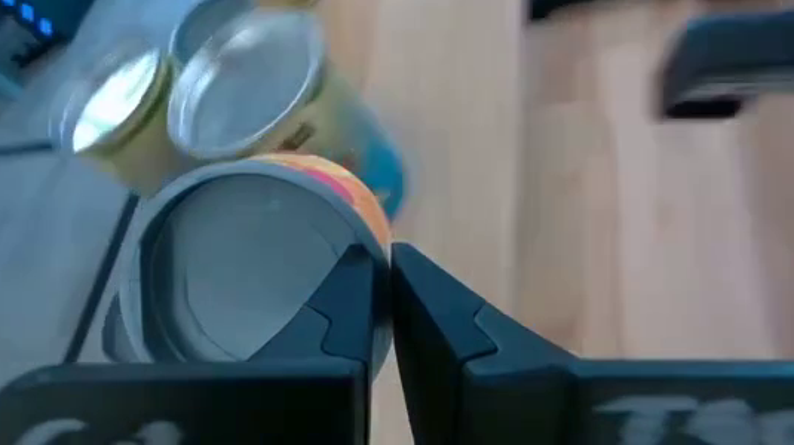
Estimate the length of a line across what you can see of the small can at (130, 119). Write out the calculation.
Actual size ≈ 6.0 cm
Opposite edges: (101, 169), (168, 58)
Size in the image = √((168 − 101)² + (169 − 58)²) = 130 px
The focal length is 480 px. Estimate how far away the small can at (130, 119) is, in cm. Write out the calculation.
Depth = focal length × actual size / size in the image = 480 × 6.0 / 130 = 22.2 cm
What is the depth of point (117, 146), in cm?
21.4
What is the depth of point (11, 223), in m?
2.25
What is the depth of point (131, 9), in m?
2.72
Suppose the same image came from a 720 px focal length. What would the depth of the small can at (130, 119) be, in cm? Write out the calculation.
Depth = focal length × actual size / size in the image = 720 × 6.0 / 130 = 33.2 cm
